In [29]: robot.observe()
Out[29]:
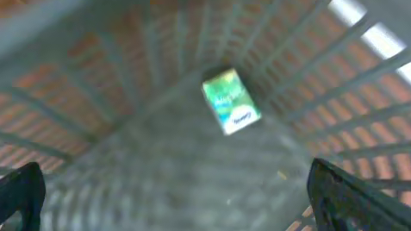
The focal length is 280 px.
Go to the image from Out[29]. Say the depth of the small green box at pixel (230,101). Close to 36.6 centimetres.
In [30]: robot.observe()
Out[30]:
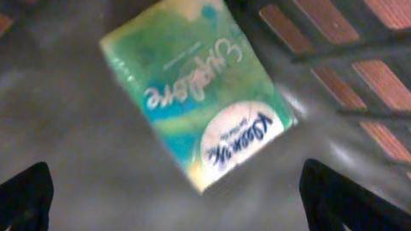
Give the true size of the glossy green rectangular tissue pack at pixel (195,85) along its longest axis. I'd guess 7.1 centimetres.
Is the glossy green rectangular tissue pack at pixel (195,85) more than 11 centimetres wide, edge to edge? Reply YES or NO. NO
